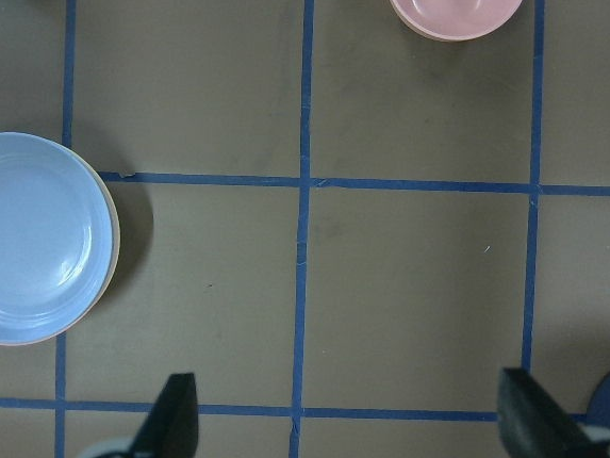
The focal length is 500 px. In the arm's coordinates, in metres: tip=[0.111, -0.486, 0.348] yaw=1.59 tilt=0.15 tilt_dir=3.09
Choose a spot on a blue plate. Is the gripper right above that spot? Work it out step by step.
Blue plate: at (42, 222)
Where the gripper would land: (317, 273)
Error right in the picture ≈ -0.281 m
Error up in the picture ≈ 0.060 m
Picture right, in the arm's axes = (cos(yaw), sin(yaw)) = (cos(1.59), sin(1.59)) = (-0.019, 1.000)
Picture up, in the arm's axes = (-sin(yaw), cos(yaw)) = (-1.000, -0.019)
Move = error right × picture right + error up × picture up = -0.281 × (-0.019, 1.000) + 0.060 × (-1.000, -0.019) = (-0.055, -0.282) m
New position = tip + move = (0.111, -0.486) + (-0.055, -0.282) = (0.056, -0.768) m
Distance to move = √((-0.055)² + (-0.282)²) = 0.287 m
Lined up (within 0.02 m)? 0.287 ≥ 0.02, so no
